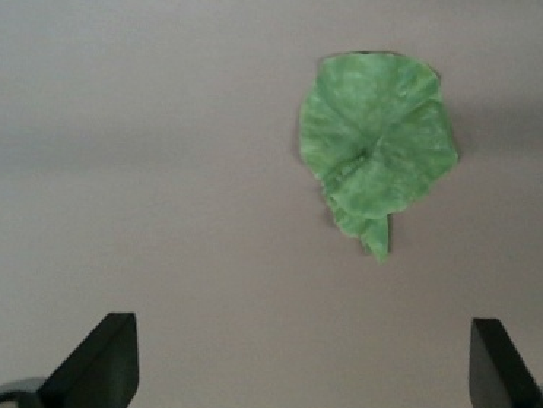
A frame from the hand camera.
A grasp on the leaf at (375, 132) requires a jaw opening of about 4.1 inches.
